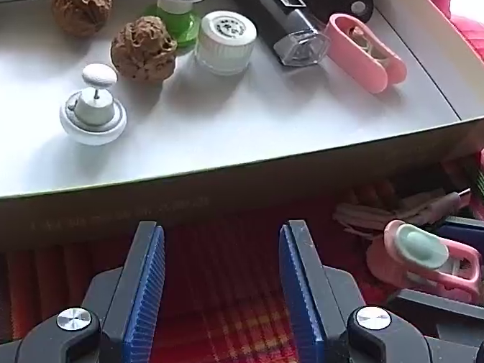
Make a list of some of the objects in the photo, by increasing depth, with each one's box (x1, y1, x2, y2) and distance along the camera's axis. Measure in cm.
white knobbed lid: [60, 63, 127, 145], 15.7 cm
brown walnut: [110, 16, 177, 82], 17.6 cm
white knobbed lid: [196, 10, 257, 75], 19.6 cm

